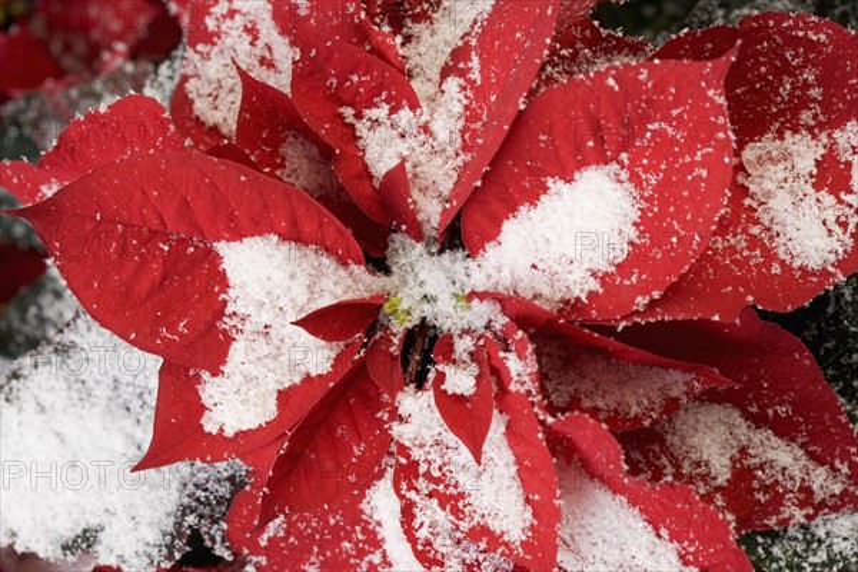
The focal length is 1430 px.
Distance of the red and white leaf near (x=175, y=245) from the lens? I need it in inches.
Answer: Roughly 12.6 inches.
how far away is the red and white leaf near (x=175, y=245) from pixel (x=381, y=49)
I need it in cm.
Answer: Close to 6.7 centimeters.
